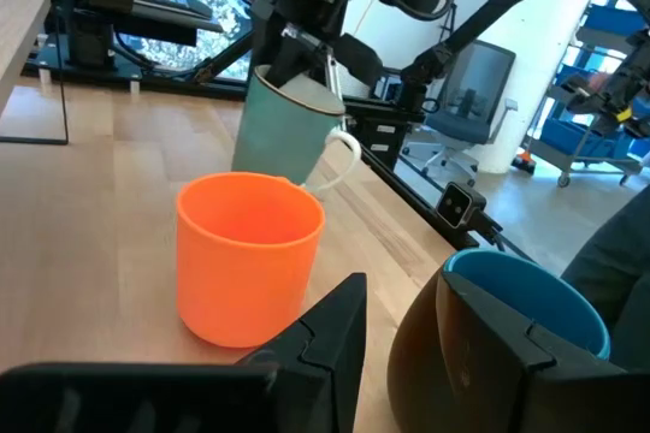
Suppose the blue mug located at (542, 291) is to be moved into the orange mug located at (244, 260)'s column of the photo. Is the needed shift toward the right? no
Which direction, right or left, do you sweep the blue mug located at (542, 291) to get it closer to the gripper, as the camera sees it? left
